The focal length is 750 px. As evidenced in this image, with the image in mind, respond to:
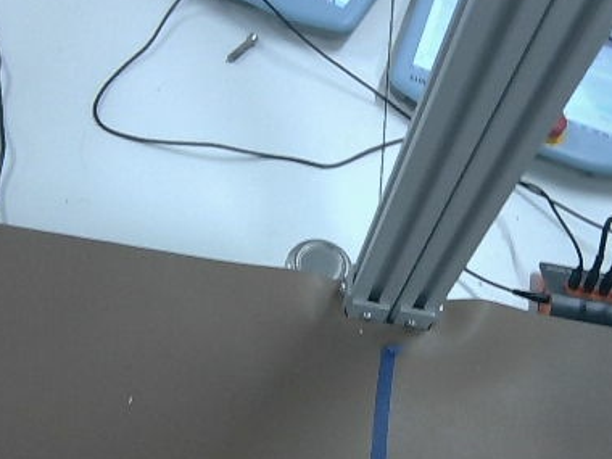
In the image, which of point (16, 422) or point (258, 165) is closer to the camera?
point (16, 422)

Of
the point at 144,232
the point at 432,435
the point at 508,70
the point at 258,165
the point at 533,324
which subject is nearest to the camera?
the point at 508,70

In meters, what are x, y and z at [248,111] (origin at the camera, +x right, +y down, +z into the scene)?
(-0.057, -0.119, 0.769)

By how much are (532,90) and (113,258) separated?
1.029 ft

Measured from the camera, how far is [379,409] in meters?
0.50

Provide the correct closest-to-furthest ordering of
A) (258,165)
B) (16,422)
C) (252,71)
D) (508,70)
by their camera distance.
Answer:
(508,70), (16,422), (258,165), (252,71)

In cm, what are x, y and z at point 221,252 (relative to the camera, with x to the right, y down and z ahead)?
(-7.5, 2.0, 67.5)

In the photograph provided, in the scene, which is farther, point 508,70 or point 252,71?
point 252,71

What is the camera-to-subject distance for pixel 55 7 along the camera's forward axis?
0.81m

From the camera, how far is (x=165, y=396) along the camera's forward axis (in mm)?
485

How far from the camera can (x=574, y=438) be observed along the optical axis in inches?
19.89

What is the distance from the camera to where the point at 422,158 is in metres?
0.39

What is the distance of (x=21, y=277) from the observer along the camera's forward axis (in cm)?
51.5

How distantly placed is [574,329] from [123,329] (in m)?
0.33

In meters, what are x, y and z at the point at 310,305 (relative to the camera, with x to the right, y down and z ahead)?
(0.003, 0.054, 0.532)

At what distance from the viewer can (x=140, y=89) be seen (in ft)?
2.51

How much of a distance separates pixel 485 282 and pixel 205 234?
0.26 metres

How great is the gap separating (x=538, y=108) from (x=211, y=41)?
1.714 feet

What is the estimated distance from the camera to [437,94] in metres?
0.36

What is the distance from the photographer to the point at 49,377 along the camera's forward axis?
482mm

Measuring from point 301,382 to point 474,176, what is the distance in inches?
7.49

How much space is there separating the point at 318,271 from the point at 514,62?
0.31 metres
